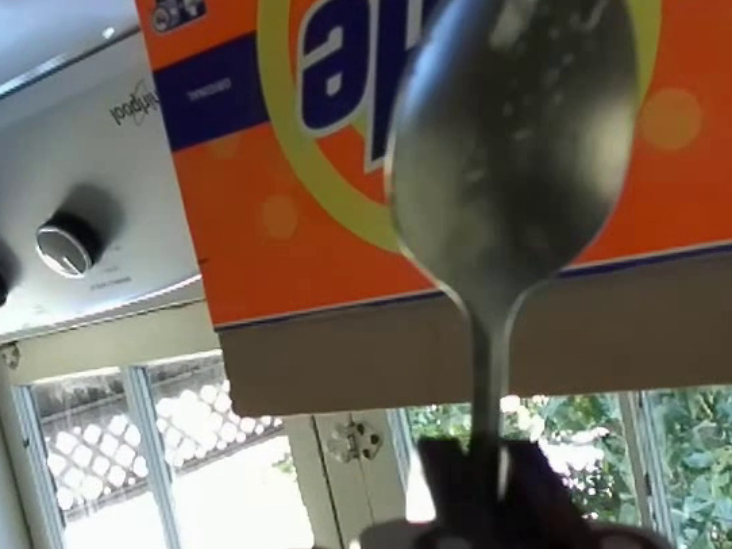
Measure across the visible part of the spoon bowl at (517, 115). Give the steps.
Real size ≈ 3.6 cm
Opposite edges: (394, 105), (613, 207)
Apparent size = √((613 - 394)² + (207 - 105)²) = 242 px
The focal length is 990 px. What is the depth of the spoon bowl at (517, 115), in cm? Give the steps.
Distance from the camera = focal length · real size / apparent size = 990 · 3.6 / 242 = 14.7 cm
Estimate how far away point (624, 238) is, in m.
0.270
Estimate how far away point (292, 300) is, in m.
0.346
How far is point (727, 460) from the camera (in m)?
1.468
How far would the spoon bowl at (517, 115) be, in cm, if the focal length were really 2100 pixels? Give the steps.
Distance from the camera = focal length · real size / apparent size = 2100 · 3.6 / 242 = 31.2 cm
